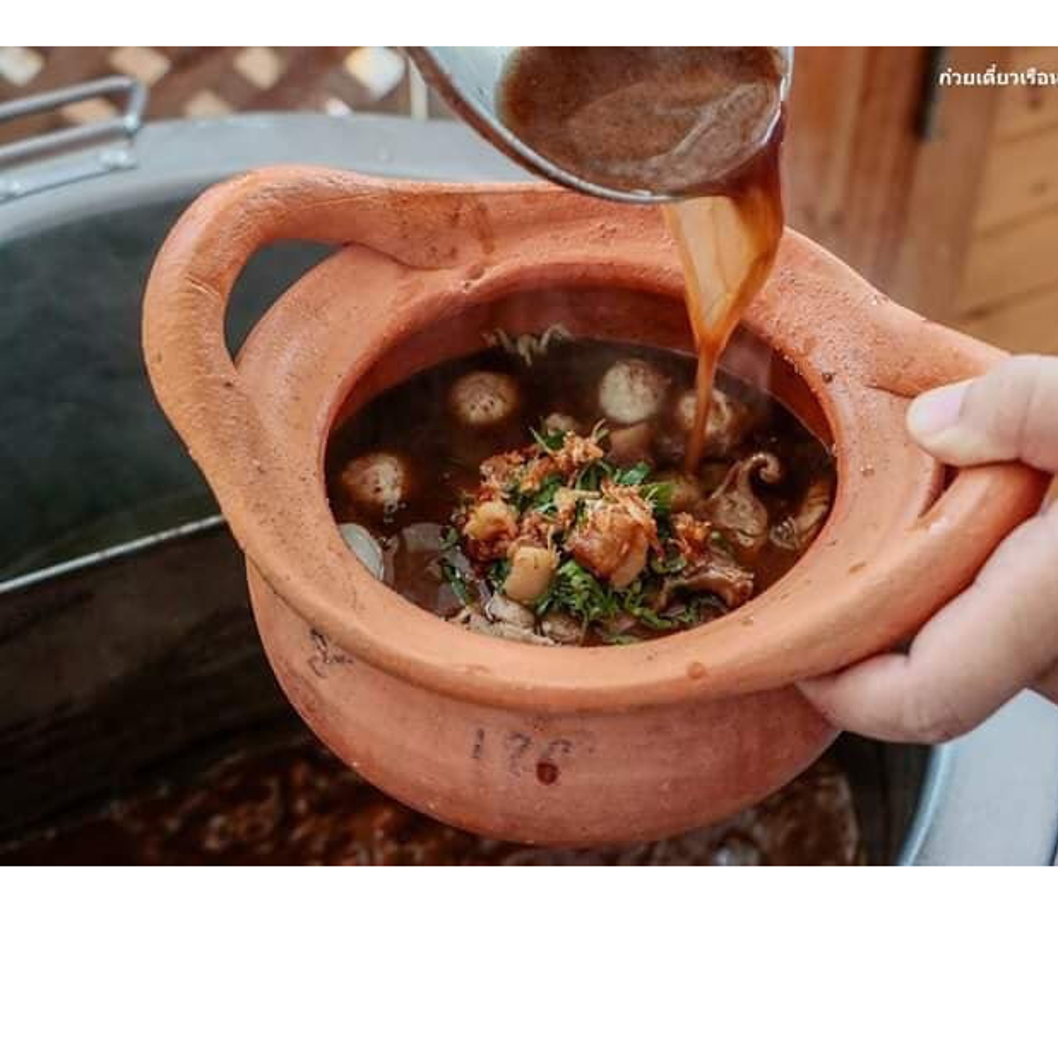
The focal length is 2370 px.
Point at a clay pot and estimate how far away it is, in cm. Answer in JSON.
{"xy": [500, 689], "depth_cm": 53.8}
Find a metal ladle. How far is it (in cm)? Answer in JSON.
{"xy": [480, 110], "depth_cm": 56.6}
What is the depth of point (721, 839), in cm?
81.0
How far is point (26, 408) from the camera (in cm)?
79.5
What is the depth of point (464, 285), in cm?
62.9
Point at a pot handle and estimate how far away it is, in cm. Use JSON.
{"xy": [221, 262], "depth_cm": 58.8}
